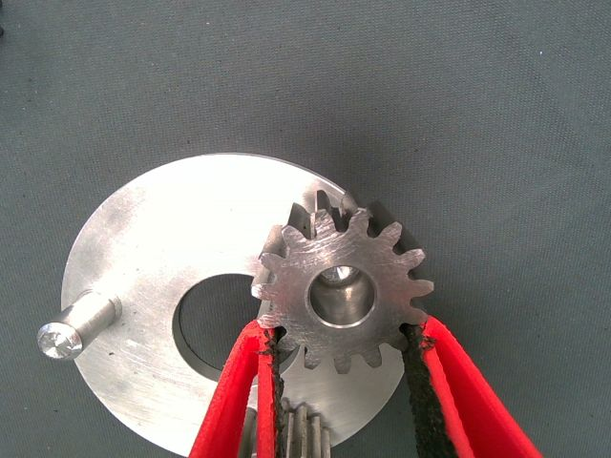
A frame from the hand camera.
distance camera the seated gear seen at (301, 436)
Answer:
138 mm.
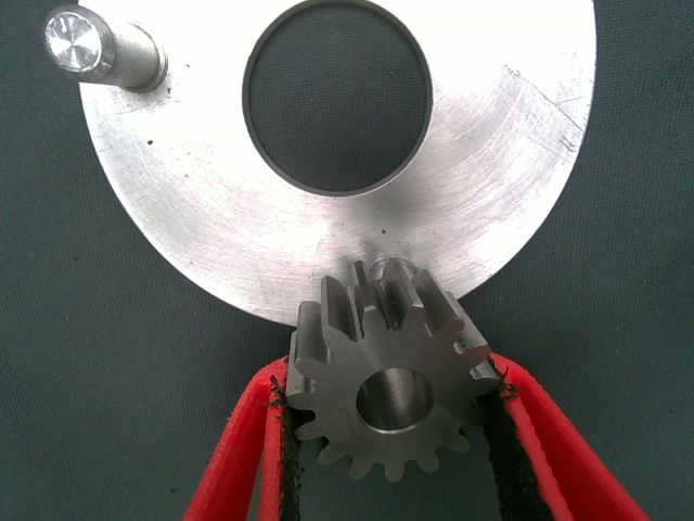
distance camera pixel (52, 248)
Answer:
131 mm.
